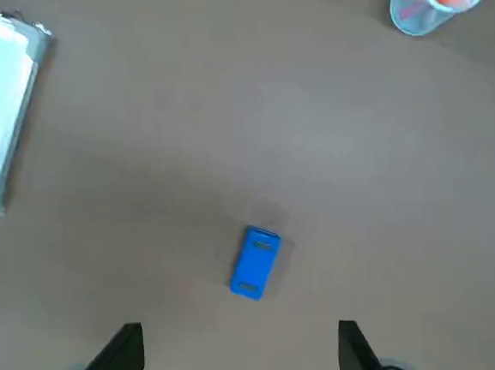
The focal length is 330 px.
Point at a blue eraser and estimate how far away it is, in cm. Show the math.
Pixel: (262, 243)
Opposite edges: (244, 295), (265, 231)
Size in pixels = sqrt((265 - 244)**2 + (295 - 231)**2) = 67 px
Physical size ~ 11.1 cm
Distance from the camera = focal length * physical size / size in pixels = 330 * 11.1 / 67 = 54.7 cm
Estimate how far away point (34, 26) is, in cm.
49.6
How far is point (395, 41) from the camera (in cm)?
50.2
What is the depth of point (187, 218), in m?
0.546
